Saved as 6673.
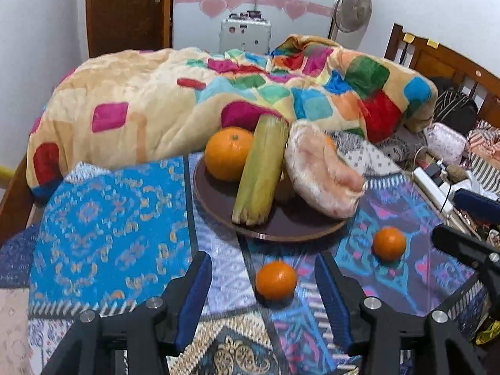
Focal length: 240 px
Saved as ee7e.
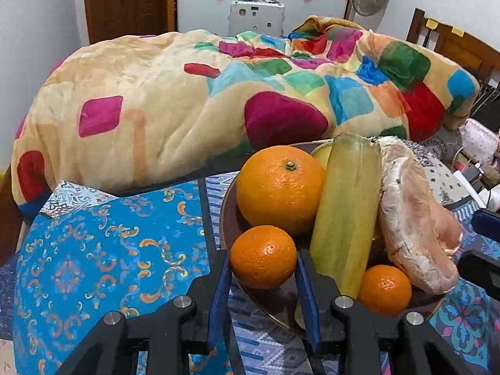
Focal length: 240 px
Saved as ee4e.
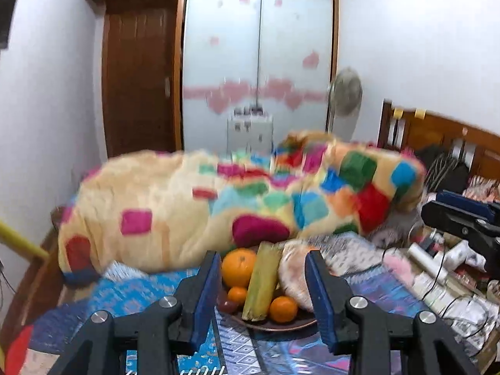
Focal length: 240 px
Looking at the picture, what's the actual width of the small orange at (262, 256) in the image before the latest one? ~32 millimeters
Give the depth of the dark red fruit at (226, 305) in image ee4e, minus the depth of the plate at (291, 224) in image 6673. 62 millimeters
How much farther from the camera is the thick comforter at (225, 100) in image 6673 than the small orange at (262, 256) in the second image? 360 millimeters
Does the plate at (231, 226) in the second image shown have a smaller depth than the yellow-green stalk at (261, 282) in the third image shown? Yes
